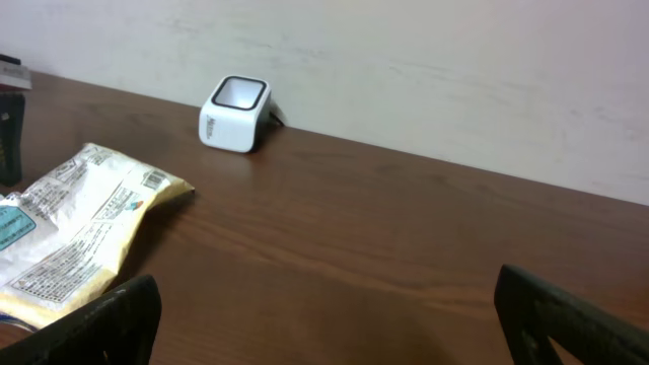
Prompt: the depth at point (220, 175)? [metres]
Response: 0.456 m

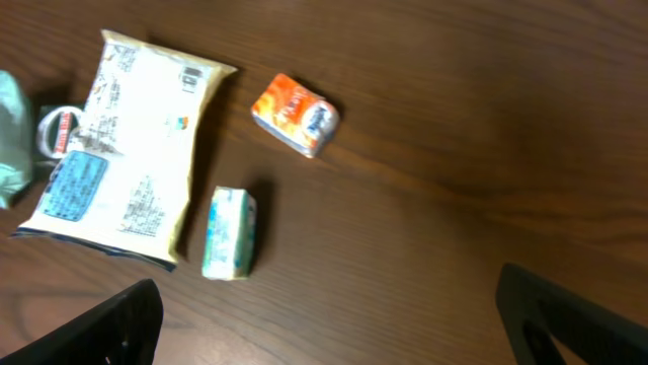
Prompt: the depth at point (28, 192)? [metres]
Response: 0.345 m

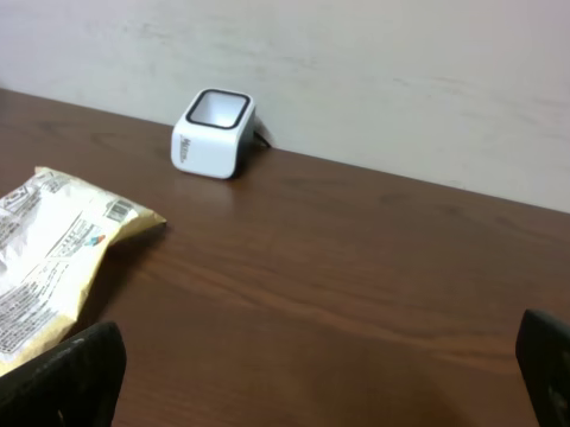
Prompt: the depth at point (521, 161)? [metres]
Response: 0.543 m

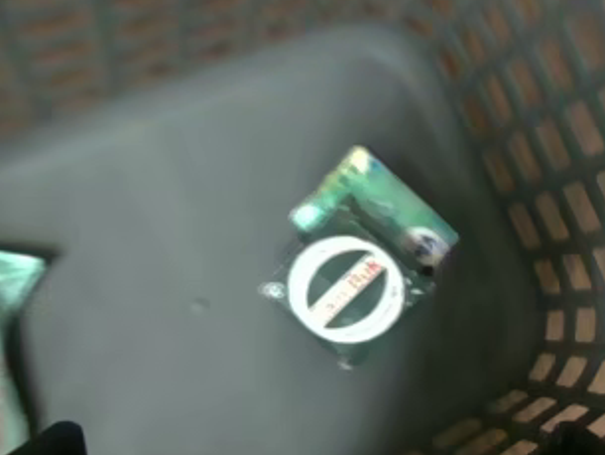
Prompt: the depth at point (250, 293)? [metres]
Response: 0.339 m

